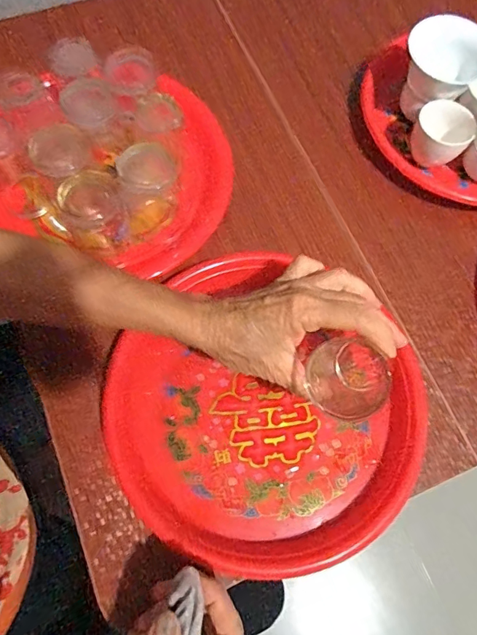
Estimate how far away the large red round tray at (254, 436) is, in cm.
37.3
